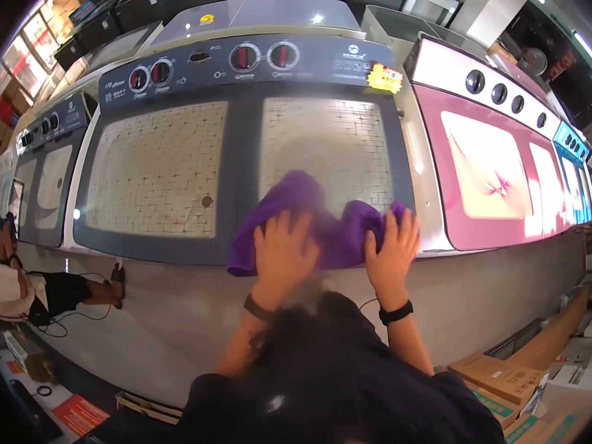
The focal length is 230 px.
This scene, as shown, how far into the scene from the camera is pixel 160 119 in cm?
44.8

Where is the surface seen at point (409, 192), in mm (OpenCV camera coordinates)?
(247, -63, 449)

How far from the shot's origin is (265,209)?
0.411 meters

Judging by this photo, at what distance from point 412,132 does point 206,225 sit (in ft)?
1.724

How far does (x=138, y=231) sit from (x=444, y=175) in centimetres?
68.3

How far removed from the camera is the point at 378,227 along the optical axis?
0.402 m

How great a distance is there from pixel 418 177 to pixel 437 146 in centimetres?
9.2

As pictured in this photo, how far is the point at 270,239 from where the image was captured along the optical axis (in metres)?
0.391

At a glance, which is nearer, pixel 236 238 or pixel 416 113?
pixel 236 238

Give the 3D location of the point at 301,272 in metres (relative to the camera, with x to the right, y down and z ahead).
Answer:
(0.010, 0.086, 0.376)

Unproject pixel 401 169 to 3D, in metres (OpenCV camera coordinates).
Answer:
(0.234, -0.117, 0.458)

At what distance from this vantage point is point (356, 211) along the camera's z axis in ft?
1.360

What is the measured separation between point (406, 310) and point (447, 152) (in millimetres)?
367

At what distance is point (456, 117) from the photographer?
1.453ft

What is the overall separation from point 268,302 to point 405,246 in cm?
26.9

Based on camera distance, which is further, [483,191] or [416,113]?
[416,113]

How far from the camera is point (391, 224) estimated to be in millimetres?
401

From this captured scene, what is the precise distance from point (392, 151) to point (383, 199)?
0.123m

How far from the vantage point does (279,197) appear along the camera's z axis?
1.362 feet

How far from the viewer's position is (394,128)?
1.535 ft
